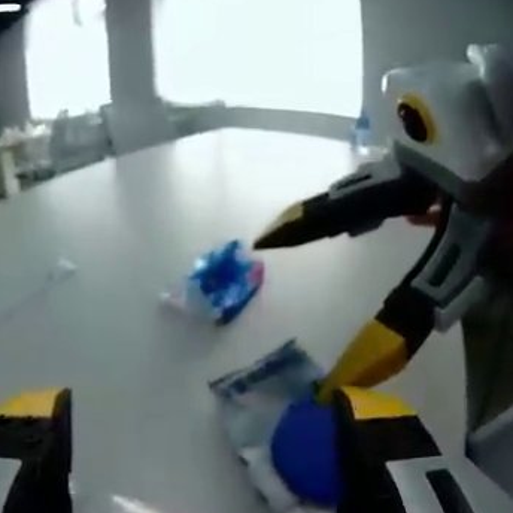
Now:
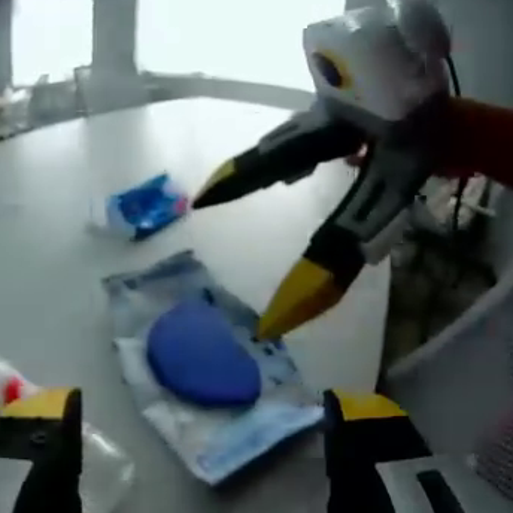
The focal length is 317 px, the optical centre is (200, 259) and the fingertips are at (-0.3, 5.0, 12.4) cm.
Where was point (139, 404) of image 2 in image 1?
out of view
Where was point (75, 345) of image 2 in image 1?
[188, 459]
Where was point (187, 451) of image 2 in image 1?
out of view
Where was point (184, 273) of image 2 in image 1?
[291, 367]
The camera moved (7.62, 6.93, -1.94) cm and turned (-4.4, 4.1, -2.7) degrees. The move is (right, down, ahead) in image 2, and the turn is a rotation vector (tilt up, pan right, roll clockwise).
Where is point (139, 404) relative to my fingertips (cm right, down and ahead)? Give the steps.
In image 1: out of view, so can't triangulate
Depth by eye ≈ 19.5 cm
Right of the camera ≈ -4.2 cm
Down from the camera ≈ 9.8 cm
From the fingertips = (right, down, depth) - fingertips = (-4.2, 9.8, 19.5) - (-0.3, 5.0, 12.4) = (-3.9, 4.8, 7.1) cm
If I closed now, would that point be between the fingertips? no
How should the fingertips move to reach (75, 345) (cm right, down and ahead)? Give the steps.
In image 1: (188, 459)
Lens distortion: too large to triangulate
Depth by eye ≈ 25.2 cm
Right of the camera ≈ -10.9 cm
Down from the camera ≈ 7.4 cm
From the fingertips = (right, down, depth) - fingertips = (-10.9, 7.4, 25.2) - (-0.3, 5.0, 12.4) = (-10.6, 2.4, 12.8) cm
If I closed now, would that point be between the fingertips? no
